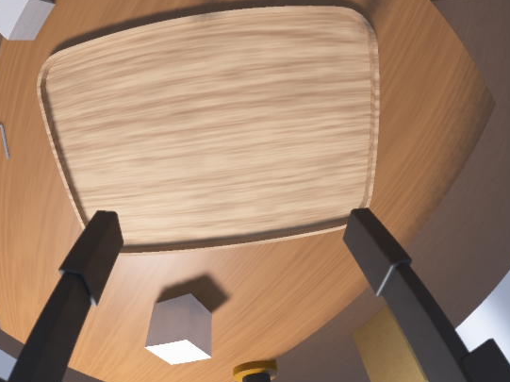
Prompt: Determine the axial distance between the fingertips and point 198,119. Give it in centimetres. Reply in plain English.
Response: In the gripper's forward direction, the gap from the tips to point 198,119 measures 12.2 centimetres.

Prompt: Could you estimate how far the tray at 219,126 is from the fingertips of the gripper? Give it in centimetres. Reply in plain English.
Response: The separation between the fingertips and the tray at 219,126 measures 12.3 centimetres.

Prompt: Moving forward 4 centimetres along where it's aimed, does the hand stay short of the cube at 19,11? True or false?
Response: true

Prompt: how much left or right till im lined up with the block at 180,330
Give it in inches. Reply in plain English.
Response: The lateral offset of the block at 180,330 from the gripper fingertips is 2.0 inches left.

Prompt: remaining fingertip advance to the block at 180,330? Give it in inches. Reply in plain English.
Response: Ignoring sideways offset, the block at 180,330 is ahead of the fingertips along the tool axis by 2.7 inches.

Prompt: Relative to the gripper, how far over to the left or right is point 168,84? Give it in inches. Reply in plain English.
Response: With respect to the gripper tips, the lateral displacement of point 168,84 is 1.9 inches left.

